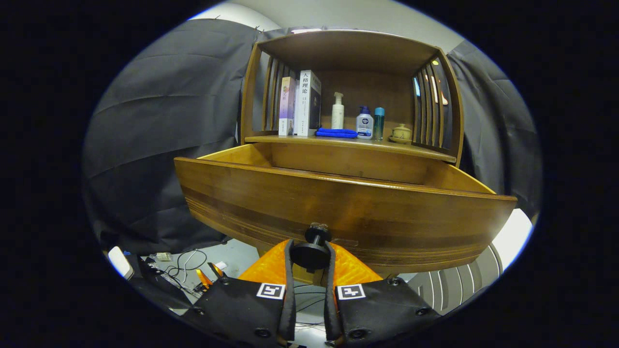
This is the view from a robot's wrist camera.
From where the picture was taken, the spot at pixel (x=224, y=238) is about 39 inches away.
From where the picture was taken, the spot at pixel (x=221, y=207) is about 8 inches away.
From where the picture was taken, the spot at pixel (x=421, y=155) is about 11 inches away.
